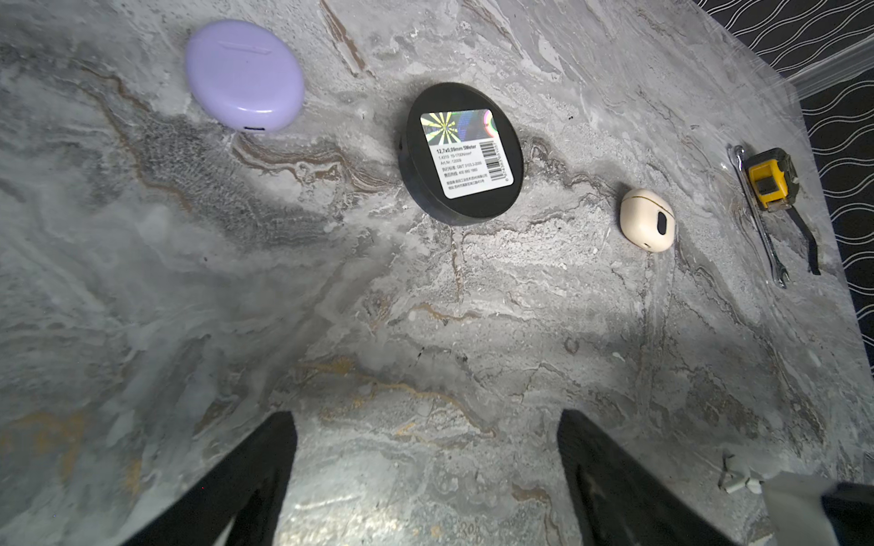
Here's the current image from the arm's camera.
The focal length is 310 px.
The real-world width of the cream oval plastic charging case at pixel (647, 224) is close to 1.9 inches.
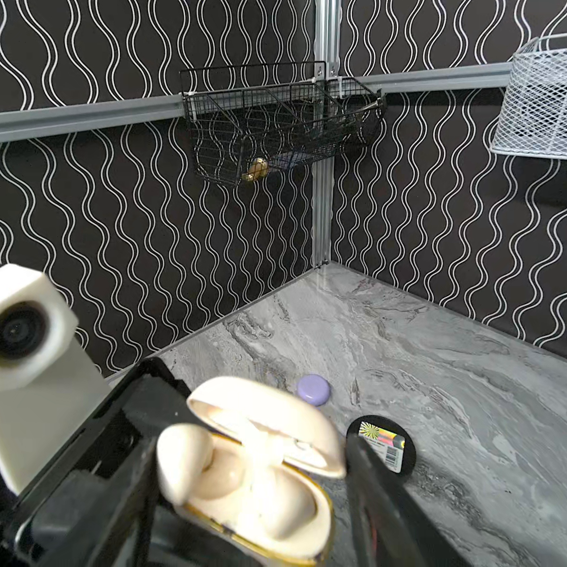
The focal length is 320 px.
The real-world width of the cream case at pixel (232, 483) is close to 1.9 inches.
